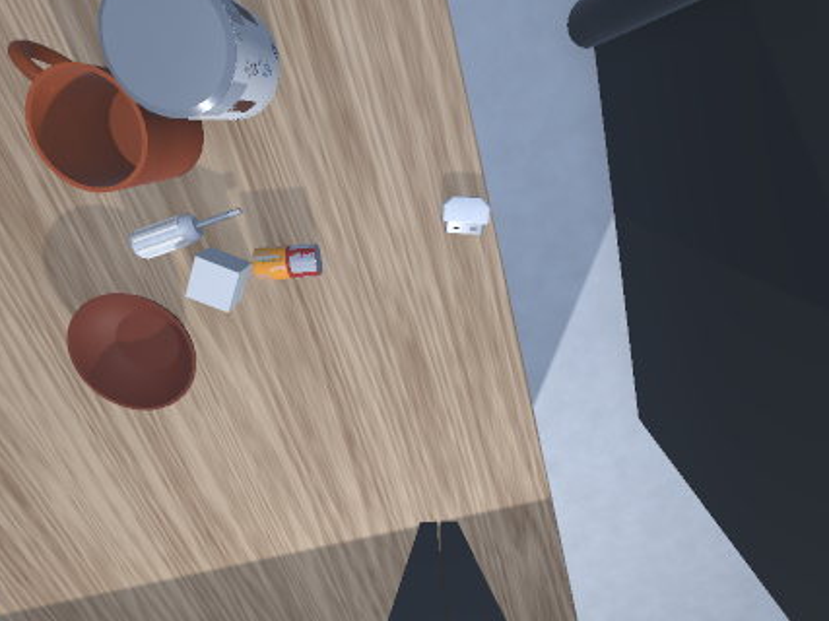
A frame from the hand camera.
1. Tell me whether the jaws would still fall short of the battery once pushed 70 cm along their axis.
1. No 2. Yes
1
2. Find the gripper displacement, left-right and up-down in the camera view, that aligns it with the can.
1. left by 12.7 cm, down by 11.4 cm 2. right by 12.7 cm, up by 11.4 cm 3. right by 12.7 cm, down by 11.4 cm 4. left by 12.7 cm, up by 11.4 cm
4
3. Find how much the mug is above or below the end effector axis, per the wrist camera.
1. up by 7.1 cm 2. down by 7.1 cm
1
4. Tell the distance of the fingers tips to the screwdriver.
1. 64.7 cm 2. 38.0 cm 3. 13.1 cm 4. 22.3 cm
2
5. How far is the block displaced sideways from the gripper fingers?
1. right by 15.5 cm 2. left by 15.5 cm
2
6. Is the plug higher or lower than the gripper's aim point in the wrist camera, and by what distance?
up by 0.8 cm
7. Depth reading at the can?
1. 4.1 cm 2. 7.9 cm 3. 15.1 cm 4. 29.0 cm
4
8. In gripper-forward terms, how far away is the bowl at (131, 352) from the tips?
1. 17.6 cm 2. 34.3 cm
2
